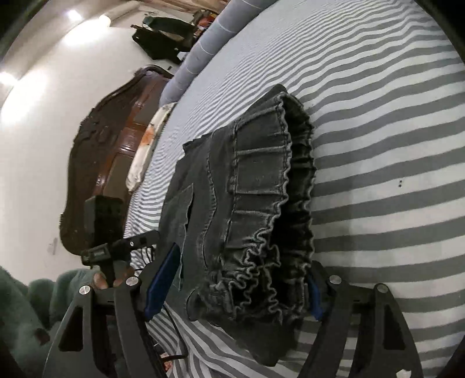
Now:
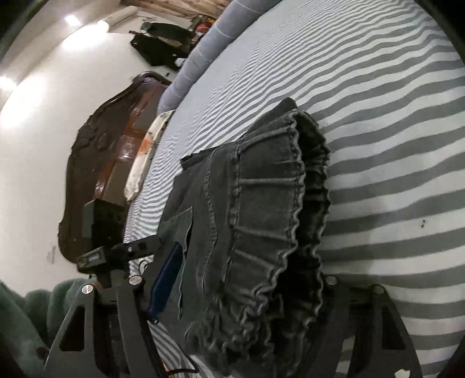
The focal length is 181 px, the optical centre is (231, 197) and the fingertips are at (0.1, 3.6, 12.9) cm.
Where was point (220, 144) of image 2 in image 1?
[219, 128]
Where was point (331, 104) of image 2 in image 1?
[317, 89]
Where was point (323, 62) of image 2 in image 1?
[313, 54]
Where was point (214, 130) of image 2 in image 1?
[214, 118]
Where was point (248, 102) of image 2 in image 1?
[246, 91]
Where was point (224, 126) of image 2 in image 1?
[224, 113]
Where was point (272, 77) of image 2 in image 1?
[268, 68]
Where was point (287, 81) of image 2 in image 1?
[281, 72]
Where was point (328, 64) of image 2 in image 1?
[317, 56]
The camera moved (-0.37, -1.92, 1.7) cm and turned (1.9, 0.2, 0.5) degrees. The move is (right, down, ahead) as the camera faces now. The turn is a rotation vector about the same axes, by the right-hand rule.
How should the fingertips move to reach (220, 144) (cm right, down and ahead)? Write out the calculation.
In image 1: (219, 128)
Lens distortion: small
Without the rotation = (219, 128) rotated by (-1.9, -0.2, -0.5) degrees = (218, 135)
Parallax in y = 135 - 144 = -9 px, too small to triangulate
Estimated depth ≈ 25.3 cm
Right of the camera ≈ -1.6 cm
Down from the camera ≈ -7.7 cm
From the fingertips = (right, down, depth) - fingertips = (-1.6, -7.7, 25.3) - (0.1, 3.6, 12.9) = (-1.7, -11.3, 12.4) cm
Between the fingers? no
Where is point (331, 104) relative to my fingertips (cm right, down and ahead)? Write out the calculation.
In image 1: (317, 89)
Lens distortion: too large to triangulate
Estimated depth ≈ 11.2 cm
Right of the camera ≈ 7.9 cm
Down from the camera ≈ -7.3 cm
From the fingertips = (right, down, depth) - fingertips = (7.9, -7.3, 11.2) - (0.1, 3.6, 12.9) = (7.8, -10.9, -1.7) cm
Between the fingers? no
